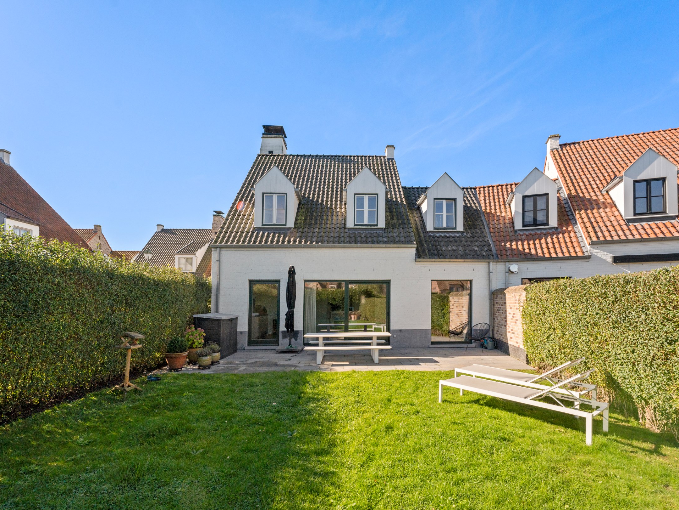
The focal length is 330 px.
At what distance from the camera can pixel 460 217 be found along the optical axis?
14050 millimetres

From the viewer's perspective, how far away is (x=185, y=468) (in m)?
4.10

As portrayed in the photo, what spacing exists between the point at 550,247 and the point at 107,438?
14.4m

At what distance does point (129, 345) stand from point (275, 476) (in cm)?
484

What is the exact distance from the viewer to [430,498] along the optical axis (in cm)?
344

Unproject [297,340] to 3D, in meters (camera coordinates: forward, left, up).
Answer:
(12.55, 1.53, -3.23)

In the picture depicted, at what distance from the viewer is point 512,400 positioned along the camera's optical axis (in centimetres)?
538

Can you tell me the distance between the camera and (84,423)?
5.43 m

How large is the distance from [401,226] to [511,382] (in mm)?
8196

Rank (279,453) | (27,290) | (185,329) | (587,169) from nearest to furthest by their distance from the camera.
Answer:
(279,453)
(27,290)
(185,329)
(587,169)

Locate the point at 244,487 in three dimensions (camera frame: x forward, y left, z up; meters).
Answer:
(3.69, 1.04, -2.55)

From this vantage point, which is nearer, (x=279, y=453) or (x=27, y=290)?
(x=279, y=453)

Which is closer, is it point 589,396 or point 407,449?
point 407,449

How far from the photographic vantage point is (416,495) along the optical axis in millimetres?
3498

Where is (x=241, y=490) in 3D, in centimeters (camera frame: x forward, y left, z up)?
(364, 105, -256)

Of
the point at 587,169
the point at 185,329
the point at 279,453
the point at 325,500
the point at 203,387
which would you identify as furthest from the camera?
the point at 587,169

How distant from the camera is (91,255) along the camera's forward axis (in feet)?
24.7

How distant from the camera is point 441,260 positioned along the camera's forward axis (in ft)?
42.2

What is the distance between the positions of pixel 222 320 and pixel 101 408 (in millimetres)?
5167

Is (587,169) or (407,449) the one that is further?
(587,169)

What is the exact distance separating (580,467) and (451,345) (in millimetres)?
9131

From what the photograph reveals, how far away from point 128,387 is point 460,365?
8.33m

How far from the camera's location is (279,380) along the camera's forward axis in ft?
26.0
